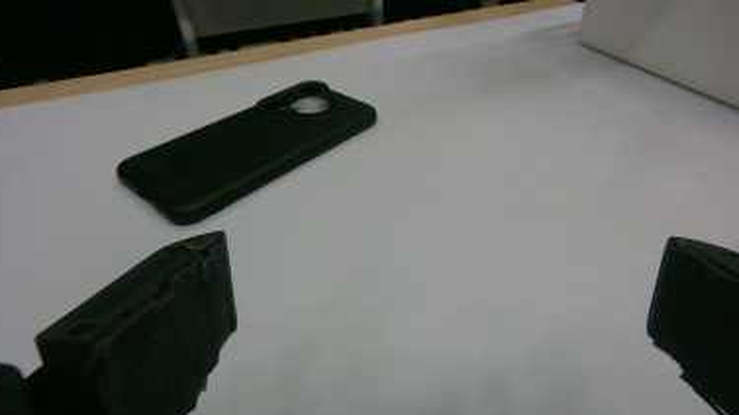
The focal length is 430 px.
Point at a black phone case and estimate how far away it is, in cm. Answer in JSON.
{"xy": [198, 171], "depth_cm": 25.3}
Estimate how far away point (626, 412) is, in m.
0.16
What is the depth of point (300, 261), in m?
0.21
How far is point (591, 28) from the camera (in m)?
0.44
